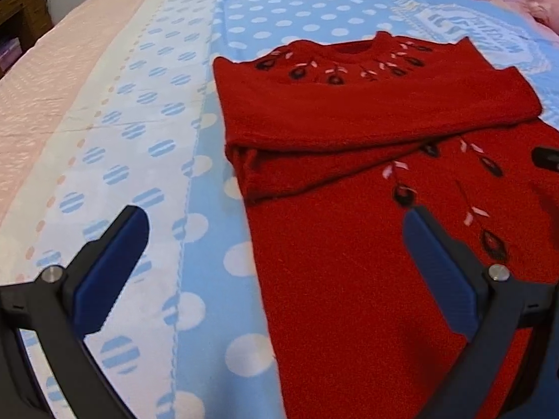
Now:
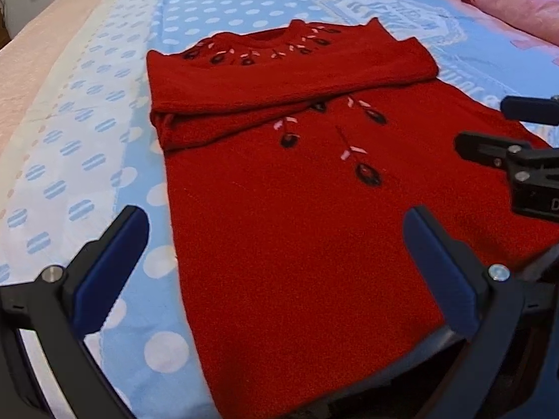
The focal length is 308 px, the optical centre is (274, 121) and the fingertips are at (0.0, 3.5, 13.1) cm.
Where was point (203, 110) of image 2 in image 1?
[295, 147]
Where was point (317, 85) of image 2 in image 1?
[427, 122]
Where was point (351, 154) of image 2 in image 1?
[474, 217]
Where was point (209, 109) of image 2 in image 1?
[303, 146]
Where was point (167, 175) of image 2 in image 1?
[251, 233]
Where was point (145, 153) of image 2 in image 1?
[217, 195]
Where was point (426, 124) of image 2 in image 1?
[539, 178]
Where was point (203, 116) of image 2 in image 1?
[295, 154]
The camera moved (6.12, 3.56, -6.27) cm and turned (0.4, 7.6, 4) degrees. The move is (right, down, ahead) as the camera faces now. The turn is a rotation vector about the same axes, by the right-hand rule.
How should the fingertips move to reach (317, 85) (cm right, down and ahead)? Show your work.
Same point in image 1: (427, 122)
Lens distortion: too large to triangulate
Depth ≈ 35.6 cm
Right of the camera = (x - centre x) · depth / focal length = (317 - 274) · 35.6 / 308 = 5.0 cm
Down from the camera = (y - centre y) · depth / focal length = (85 - 121) · 35.6 / 308 = -4.2 cm
Offset = (right, down, depth) - fingertips = (5.0, -4.2, 35.6) - (0.0, 3.5, 13.1) = (5.0, -7.7, 22.5) cm
Between the fingers? no
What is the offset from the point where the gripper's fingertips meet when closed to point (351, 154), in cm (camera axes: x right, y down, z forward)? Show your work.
Same point in image 1: (474, 217)
Lens distortion: too large to triangulate
Depth ≈ 27.1 cm
Right of the camera ≈ 6.9 cm
Down from the camera ≈ 3.0 cm
Offset = (right, down, depth) - fingertips = (6.9, 3.0, 27.1) - (0.0, 3.5, 13.1) = (6.9, -0.5, 14.0) cm
Between the fingers? no
